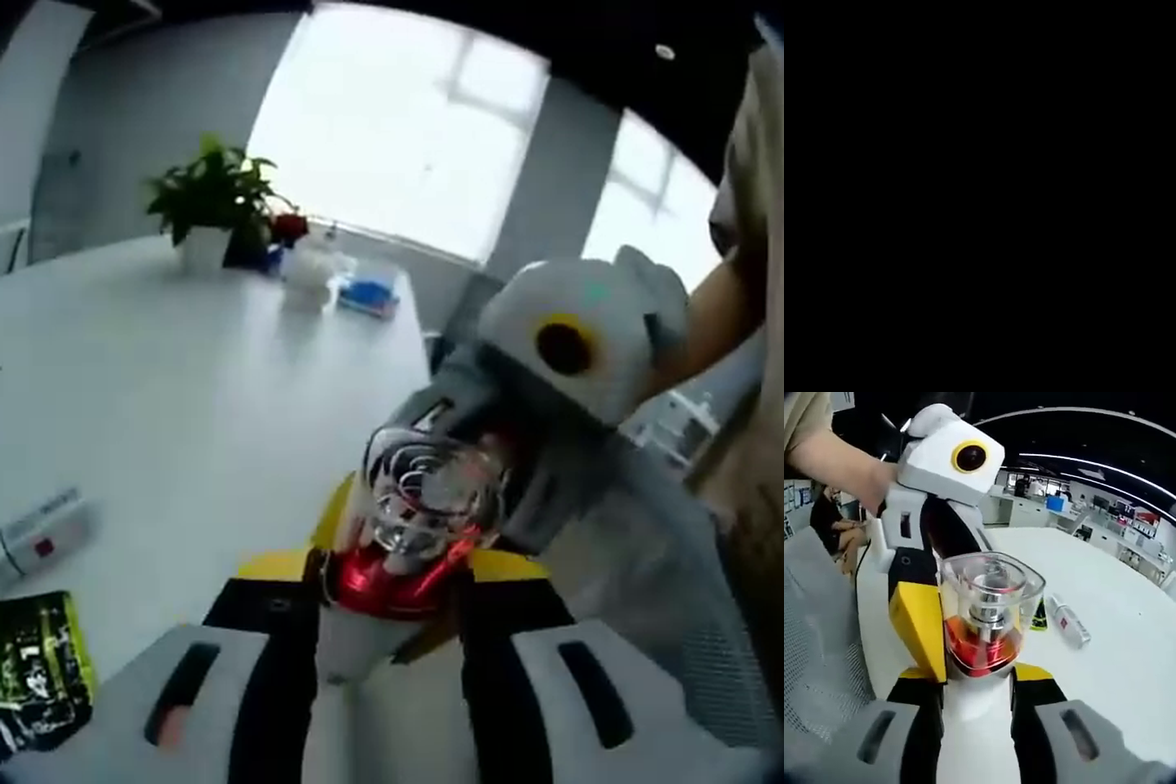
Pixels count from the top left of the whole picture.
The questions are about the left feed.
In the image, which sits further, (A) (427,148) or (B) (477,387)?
(A) (427,148)

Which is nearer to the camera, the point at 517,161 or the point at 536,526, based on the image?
the point at 536,526

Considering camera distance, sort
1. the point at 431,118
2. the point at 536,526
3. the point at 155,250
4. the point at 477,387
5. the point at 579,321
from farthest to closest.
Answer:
the point at 431,118 → the point at 155,250 → the point at 477,387 → the point at 536,526 → the point at 579,321

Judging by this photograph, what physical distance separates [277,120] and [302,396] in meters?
2.259

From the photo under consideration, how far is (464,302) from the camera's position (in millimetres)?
2198

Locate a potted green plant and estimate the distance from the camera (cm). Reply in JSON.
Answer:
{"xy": [211, 200], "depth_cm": 65.7}

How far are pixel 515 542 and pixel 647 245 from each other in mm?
2804

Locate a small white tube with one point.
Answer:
[33,536]

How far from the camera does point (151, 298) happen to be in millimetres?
549

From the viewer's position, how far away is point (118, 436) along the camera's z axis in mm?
249

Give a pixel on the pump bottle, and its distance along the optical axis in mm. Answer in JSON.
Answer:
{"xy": [394, 564], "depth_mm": 90}

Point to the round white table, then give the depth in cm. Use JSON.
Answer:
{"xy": [146, 406], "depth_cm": 29.9}

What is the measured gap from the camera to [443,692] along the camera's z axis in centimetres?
15.8

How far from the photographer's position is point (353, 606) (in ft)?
0.297

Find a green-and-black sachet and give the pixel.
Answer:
(8, 662)

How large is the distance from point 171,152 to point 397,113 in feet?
5.054

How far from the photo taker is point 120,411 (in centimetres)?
27.8

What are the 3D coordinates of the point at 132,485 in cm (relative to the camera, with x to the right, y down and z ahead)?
(-21.0, 7.5, 21.6)

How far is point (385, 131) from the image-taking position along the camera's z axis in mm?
1728

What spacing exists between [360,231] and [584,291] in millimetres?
2144

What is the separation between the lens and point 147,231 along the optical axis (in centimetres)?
181.3

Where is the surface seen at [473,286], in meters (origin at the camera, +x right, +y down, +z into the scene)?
(0.528, -0.683, 2.135)
